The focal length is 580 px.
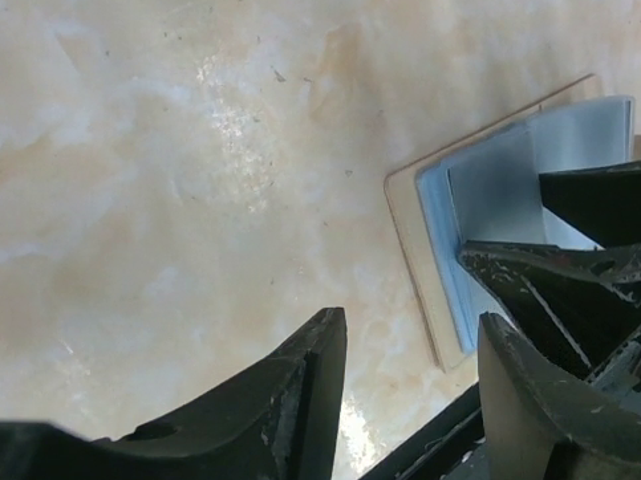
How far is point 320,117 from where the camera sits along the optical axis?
0.222 m

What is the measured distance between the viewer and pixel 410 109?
244 mm

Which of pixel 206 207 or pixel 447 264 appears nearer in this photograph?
pixel 206 207

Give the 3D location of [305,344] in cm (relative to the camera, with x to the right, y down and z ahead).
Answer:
(-0.3, 2.1, 11.8)

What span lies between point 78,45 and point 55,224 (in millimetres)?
53

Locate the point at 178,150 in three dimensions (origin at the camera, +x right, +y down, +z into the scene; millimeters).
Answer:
(-46, -29, 198)

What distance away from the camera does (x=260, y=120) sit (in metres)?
0.211

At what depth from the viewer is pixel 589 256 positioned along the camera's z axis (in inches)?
7.80

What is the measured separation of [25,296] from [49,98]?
5.8 centimetres

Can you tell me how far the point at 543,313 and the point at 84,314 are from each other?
0.557ft

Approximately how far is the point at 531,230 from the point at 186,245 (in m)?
0.176

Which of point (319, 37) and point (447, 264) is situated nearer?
point (319, 37)

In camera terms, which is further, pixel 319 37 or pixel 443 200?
pixel 443 200

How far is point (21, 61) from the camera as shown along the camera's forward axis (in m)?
0.173

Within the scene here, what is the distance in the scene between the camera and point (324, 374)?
0.359ft

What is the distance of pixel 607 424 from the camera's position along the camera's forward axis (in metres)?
0.071

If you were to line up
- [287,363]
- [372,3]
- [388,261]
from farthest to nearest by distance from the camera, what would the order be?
[388,261]
[372,3]
[287,363]

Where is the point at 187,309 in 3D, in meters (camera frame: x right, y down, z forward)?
(-0.045, 0.024, 0.209)

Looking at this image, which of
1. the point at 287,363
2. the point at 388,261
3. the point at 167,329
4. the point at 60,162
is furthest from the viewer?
the point at 388,261

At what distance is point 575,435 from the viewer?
0.066 metres

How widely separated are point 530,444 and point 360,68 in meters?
0.182

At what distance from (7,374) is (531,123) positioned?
0.242m

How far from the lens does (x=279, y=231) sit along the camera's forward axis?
8.71 inches
